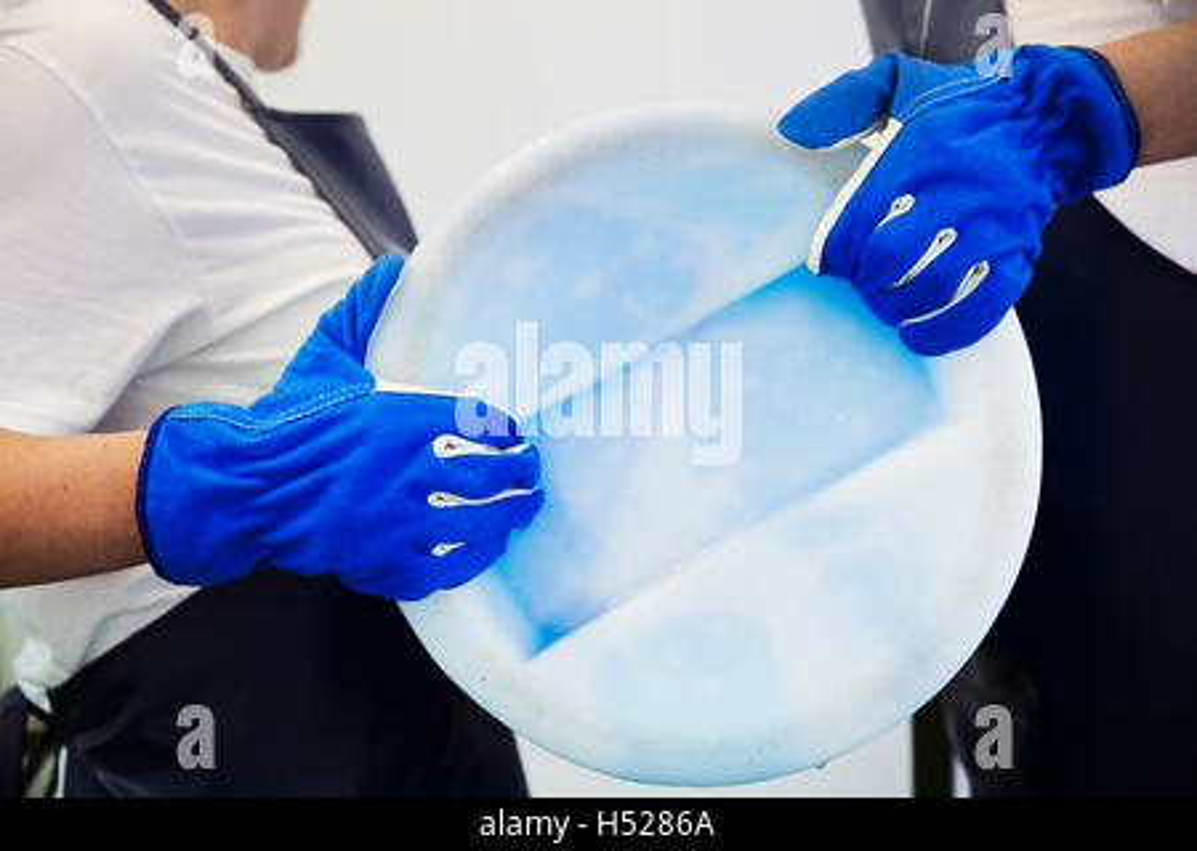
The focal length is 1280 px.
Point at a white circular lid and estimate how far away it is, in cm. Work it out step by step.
Location: (708, 456)
Edges: (549, 142), (852, 743)
Apparent size = √((852 − 549)² + (743 − 142)²) = 673 px
Actual size ≈ 33.7 cm
Distance = focal length × actual size ÷ apparent size = 1280 × 33.7 ÷ 673 = 64.1 cm
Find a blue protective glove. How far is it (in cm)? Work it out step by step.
Location: (339, 474)
Edges: (142, 485), (535, 464)
Apparent size = √((535 − 142)² + (485 − 464)²) = 394 px
Actual size ≈ 18.8 cm
Distance = focal length × actual size ÷ apparent size = 1280 × 18.8 ÷ 394 = 61.1 cm
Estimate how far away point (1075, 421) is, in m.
0.771
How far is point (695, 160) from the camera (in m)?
0.628
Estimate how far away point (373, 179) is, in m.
0.814
